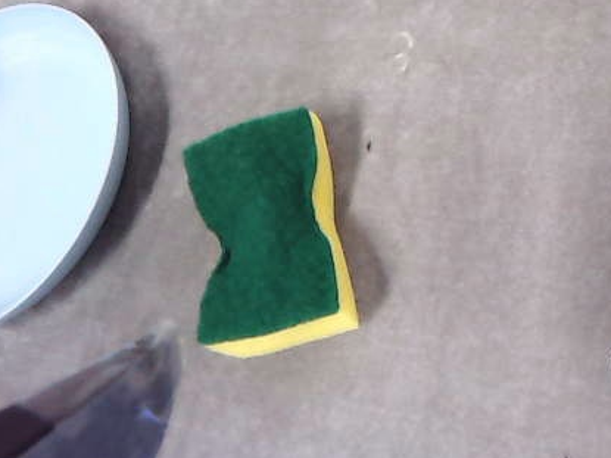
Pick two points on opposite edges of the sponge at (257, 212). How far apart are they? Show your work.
Physical span: about 10.4 cm
Edges: (242, 124), (282, 349)
Span in the image = sqrt((282 - 242)^2 + (349 - 124)^2) = 229 px
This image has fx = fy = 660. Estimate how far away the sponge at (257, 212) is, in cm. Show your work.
Distance = focal length * physical span / span in the image = 660 * 10.4 / 229 = 30.0 cm
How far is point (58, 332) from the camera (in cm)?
35.3
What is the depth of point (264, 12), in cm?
37.0
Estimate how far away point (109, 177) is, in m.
0.34
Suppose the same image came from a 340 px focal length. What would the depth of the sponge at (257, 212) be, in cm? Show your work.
Distance = focal length * physical span / span in the image = 340 * 10.4 / 229 = 15.4 cm
